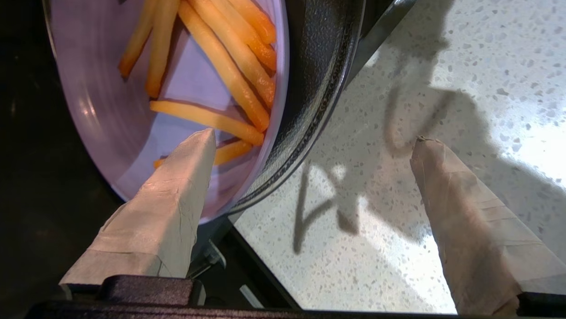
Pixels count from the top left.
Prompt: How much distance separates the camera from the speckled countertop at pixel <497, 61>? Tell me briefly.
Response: Roughly 6 inches from the viewpoint.

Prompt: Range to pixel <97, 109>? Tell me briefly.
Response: Looks like 9 inches.

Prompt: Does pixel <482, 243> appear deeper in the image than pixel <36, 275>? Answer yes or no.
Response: No

